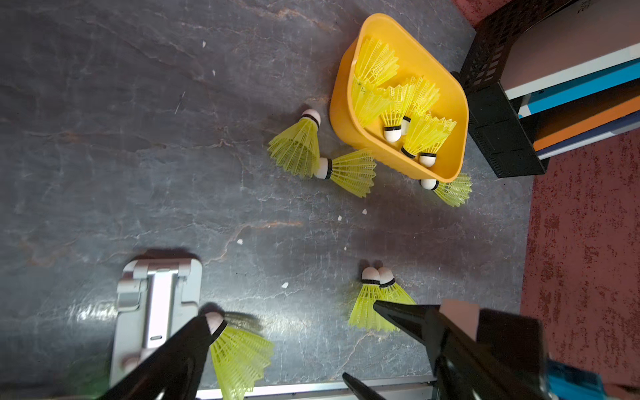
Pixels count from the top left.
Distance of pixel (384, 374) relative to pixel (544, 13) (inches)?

About 25.8 in

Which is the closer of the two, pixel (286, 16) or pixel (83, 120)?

Pixel (83, 120)

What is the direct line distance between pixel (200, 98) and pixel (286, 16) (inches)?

About 6.3 in

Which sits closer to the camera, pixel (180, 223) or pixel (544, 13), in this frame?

Pixel (180, 223)

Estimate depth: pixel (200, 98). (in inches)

About 9.7 in

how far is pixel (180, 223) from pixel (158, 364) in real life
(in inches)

About 7.7 in

